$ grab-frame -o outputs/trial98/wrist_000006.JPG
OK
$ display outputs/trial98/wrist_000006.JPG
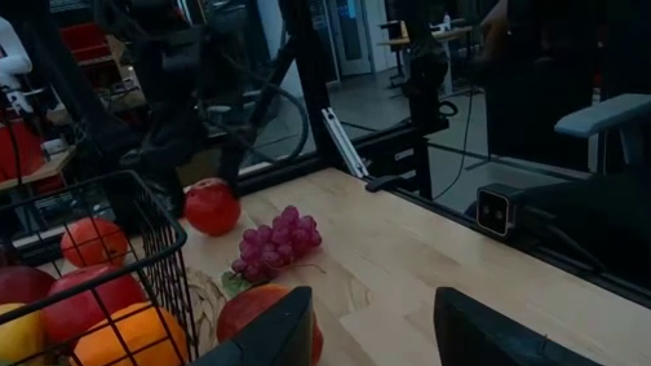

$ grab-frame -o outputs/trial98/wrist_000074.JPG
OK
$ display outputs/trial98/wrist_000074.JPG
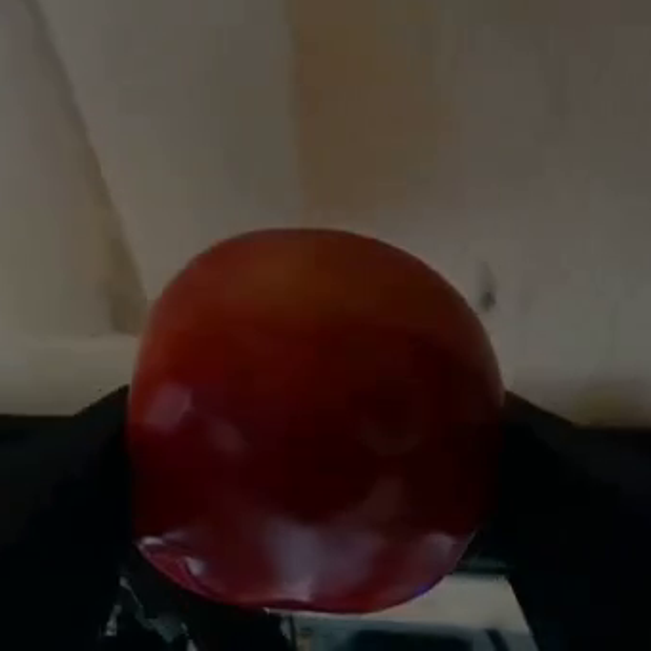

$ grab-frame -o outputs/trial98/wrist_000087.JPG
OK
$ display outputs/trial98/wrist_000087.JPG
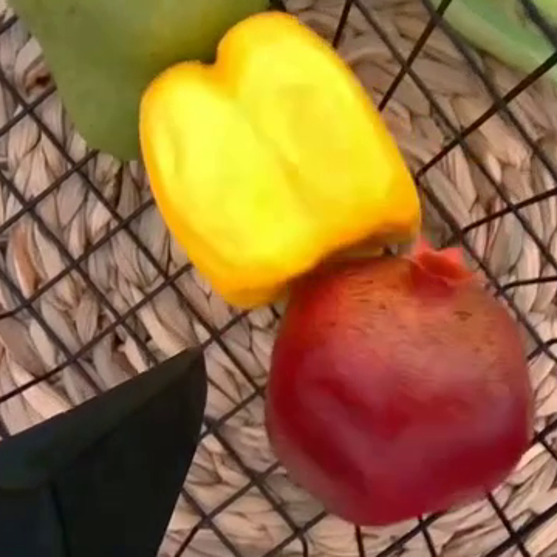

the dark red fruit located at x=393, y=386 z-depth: 4 in
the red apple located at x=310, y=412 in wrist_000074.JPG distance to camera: 3 in
